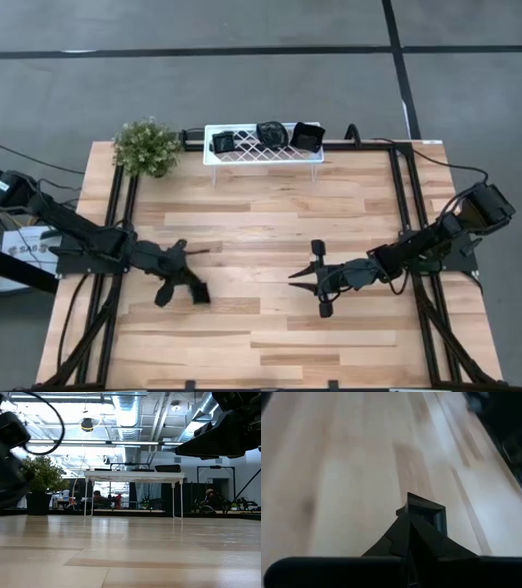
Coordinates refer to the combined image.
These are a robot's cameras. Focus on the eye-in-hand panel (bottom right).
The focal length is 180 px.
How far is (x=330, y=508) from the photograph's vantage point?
169 mm

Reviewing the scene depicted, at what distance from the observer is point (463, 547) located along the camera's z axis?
6.4cm

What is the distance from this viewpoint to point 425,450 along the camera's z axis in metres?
0.273

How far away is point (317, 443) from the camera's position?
0.210 meters

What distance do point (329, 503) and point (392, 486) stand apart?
7.5cm

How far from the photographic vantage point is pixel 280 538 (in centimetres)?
14.0

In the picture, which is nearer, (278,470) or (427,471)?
(278,470)

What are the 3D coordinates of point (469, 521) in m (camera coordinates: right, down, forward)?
(0.098, 0.039, 0.216)

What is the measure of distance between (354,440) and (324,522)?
121mm

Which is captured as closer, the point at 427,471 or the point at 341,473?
the point at 341,473

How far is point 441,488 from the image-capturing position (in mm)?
234

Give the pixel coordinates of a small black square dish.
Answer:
[427,513]

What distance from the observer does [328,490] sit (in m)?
0.179

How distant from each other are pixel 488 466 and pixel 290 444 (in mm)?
303

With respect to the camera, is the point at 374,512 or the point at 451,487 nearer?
the point at 374,512

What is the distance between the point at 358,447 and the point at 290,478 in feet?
0.297

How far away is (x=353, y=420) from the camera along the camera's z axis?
258 millimetres

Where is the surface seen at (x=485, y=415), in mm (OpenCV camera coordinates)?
(232, -184, 432)
